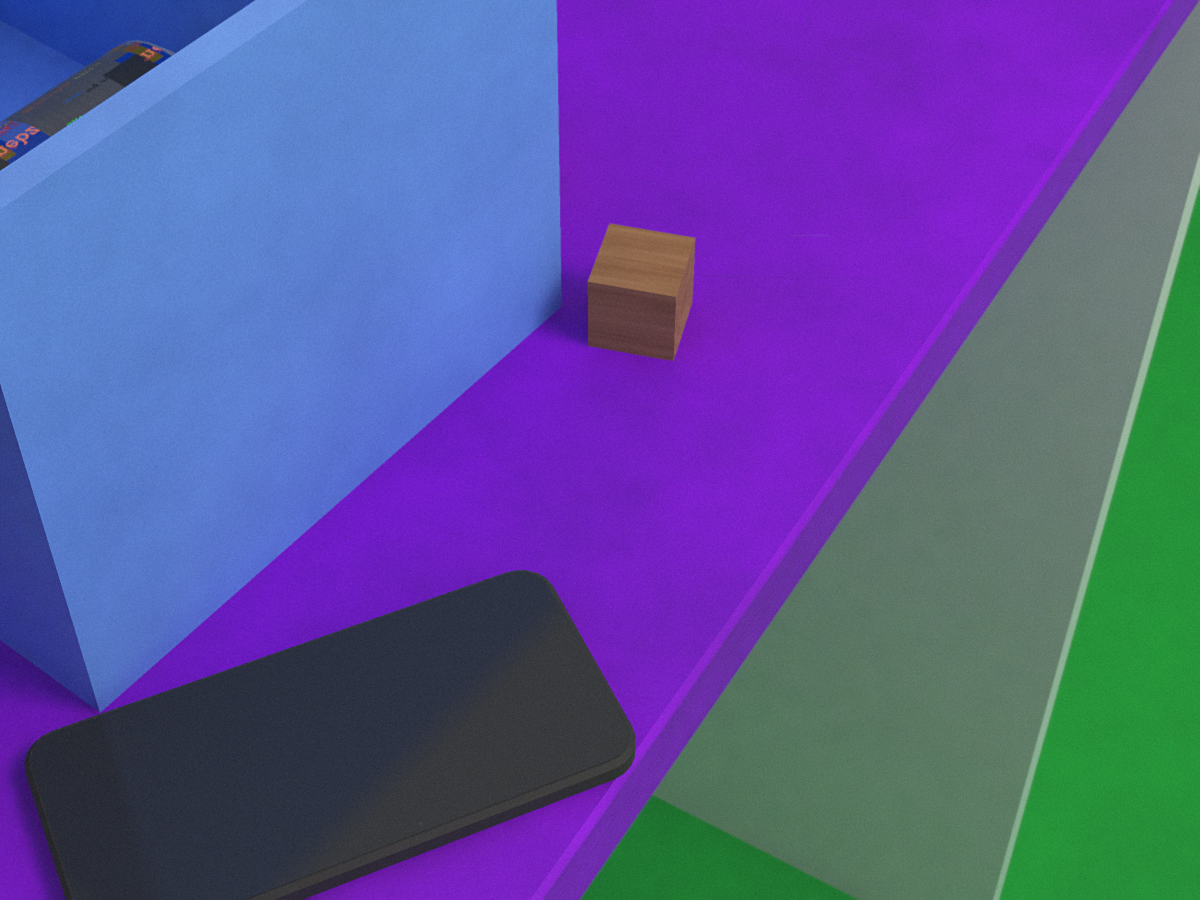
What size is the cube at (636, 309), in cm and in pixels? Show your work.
Actual span ≈ 3.9 cm
Edge pixels: (629, 353), (650, 230)
Span in the image = sqrt((650 - 629)^2 + (353 - 230)^2) = 125 px
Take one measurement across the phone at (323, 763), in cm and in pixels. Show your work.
Actual span ≈ 14.8 cm
Edge pixels: (52, 858), (598, 668)
Span in the image = sqrt((598 - 52)^2 + (858 - 668)^2) = 578 px
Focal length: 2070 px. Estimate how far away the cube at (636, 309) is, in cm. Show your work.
Distance = focal length * actual span / span in the image = 2070 * 3.9 / 125 = 64.6 cm
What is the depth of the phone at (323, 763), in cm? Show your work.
Distance = focal length * actual span / span in the image = 2070 * 14.8 / 578 = 53.0 cm
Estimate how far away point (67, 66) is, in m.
0.743
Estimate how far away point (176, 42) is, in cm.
69.6
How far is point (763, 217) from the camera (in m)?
0.693
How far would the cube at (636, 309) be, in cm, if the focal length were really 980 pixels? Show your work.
Distance = focal length * actual span / span in the image = 980 * 3.9 / 125 = 30.6 cm
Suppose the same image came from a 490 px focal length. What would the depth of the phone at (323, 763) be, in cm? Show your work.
Distance = focal length * actual span / span in the image = 490 * 14.8 / 578 = 12.5 cm
